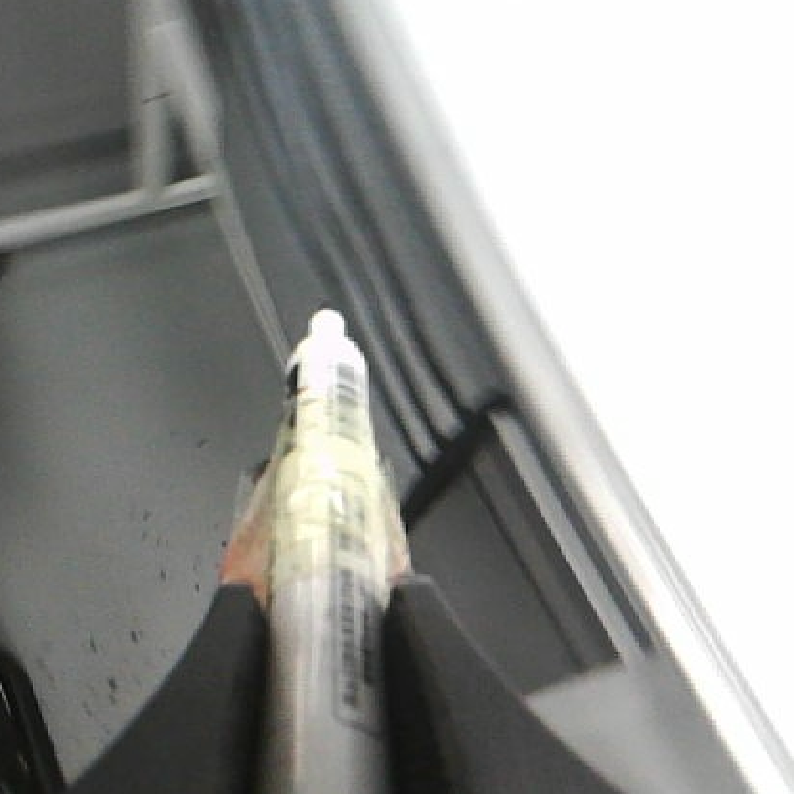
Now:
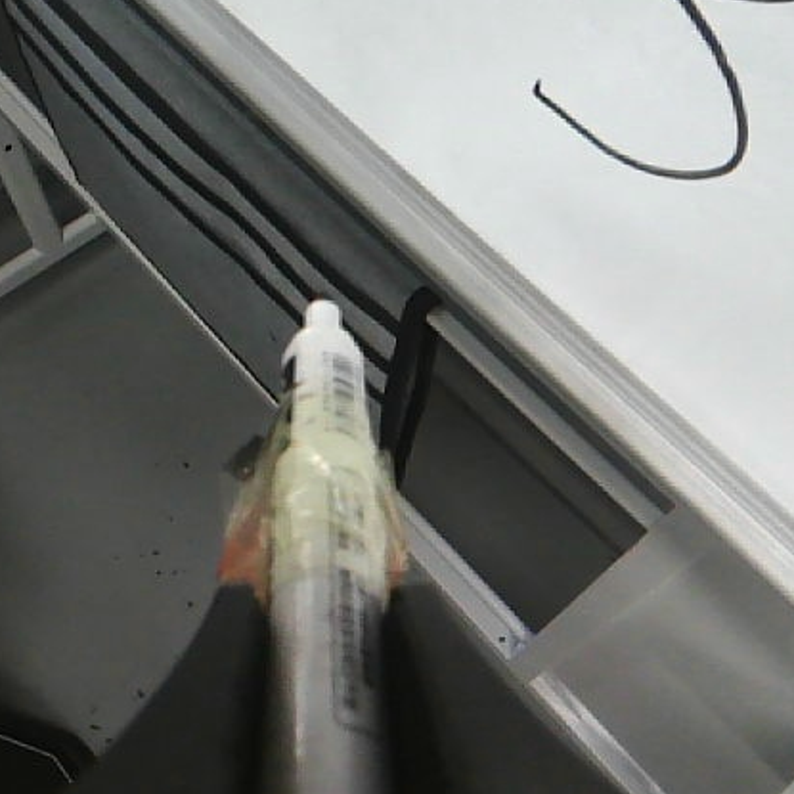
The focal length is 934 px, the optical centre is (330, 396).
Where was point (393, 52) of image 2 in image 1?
[559, 208]
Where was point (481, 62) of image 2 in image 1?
[633, 247]
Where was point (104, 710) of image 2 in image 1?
[55, 651]
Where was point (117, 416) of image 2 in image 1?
[153, 375]
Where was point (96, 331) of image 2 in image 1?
[160, 290]
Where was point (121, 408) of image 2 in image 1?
[159, 369]
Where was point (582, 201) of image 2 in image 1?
[680, 395]
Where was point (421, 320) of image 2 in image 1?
[482, 413]
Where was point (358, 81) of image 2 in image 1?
[519, 218]
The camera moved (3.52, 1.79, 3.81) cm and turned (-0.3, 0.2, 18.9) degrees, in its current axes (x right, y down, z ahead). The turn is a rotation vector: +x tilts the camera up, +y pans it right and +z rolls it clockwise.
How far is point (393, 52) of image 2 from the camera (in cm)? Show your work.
Same point in image 1: (559, 208)
Lens distortion: small
Without the rotation = (559, 208) rotated by (0.3, -0.2, -18.9) degrees = (482, 140)
Disparity in x = 482 - 393 = 89 px
Pixels from centre = 482 - 330 = 152 px
Depth = (focal length · move right - pixels from centre · move ahead) / disparity = (934 · 3.52 - 152 · 3.81) / 89 = (3287.68 - 579.12) / 89 = 2708.56 / 89 = 30.4 cm
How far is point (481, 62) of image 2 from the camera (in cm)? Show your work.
Same point in image 1: (633, 247)
Lens distortion: small
Without the rotation = (633, 247) rotated by (0.3, -0.2, -18.9) degrees = (564, 153)
Disparity in y = 153 - 62 = 91 px
Pixels from centre = 153 - 396 = -243 px
Depth = (focal length · move down - pixels from centre · move ahead) / disparity = (934 · 1.79 - (-243) · 3.81) / 91 = (1671.86 - (-925.83)) / 91 = 2597.69 / 91 = 28.5 cm
